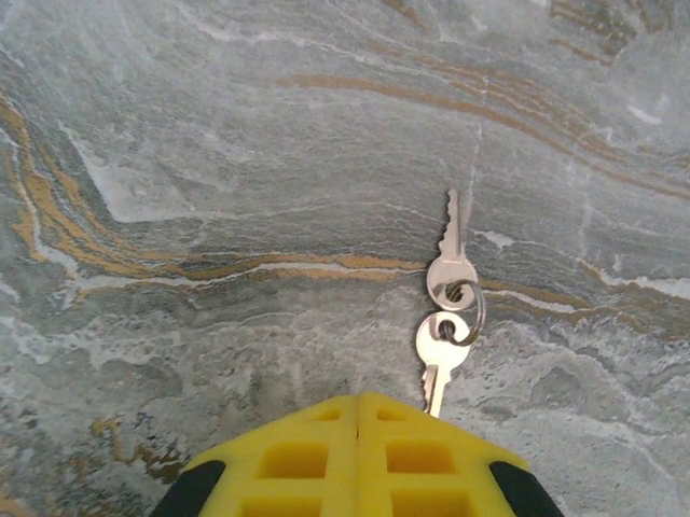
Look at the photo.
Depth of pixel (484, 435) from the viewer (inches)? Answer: 4.2 inches
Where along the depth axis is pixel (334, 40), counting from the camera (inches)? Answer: 4.0 inches
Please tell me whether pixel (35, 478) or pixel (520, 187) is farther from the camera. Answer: pixel (520, 187)
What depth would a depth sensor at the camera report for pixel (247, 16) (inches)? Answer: 3.8 inches
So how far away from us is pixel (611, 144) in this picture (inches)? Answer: 5.0 inches
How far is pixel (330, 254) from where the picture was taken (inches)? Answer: 3.8 inches
